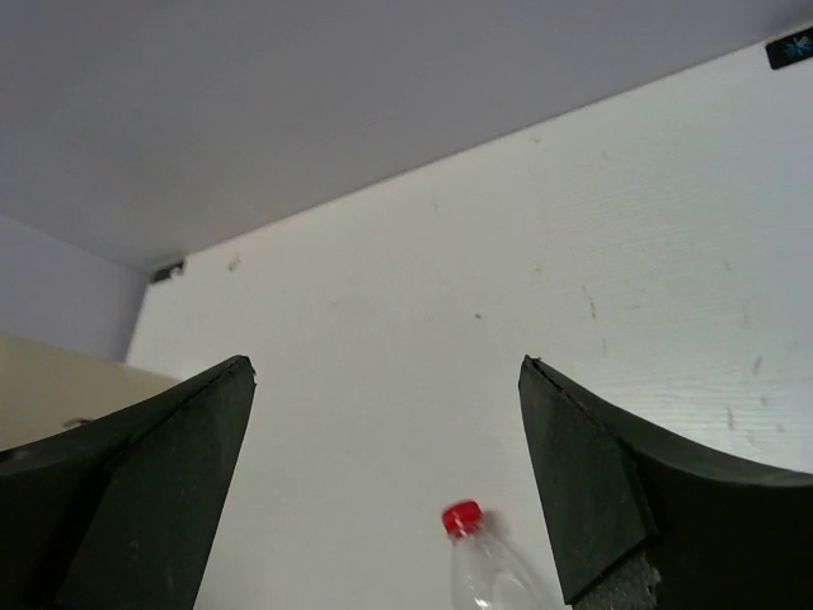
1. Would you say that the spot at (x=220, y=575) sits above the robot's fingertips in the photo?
no
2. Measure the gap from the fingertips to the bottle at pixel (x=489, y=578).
~326 millimetres
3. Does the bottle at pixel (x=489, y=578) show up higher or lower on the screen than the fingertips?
lower
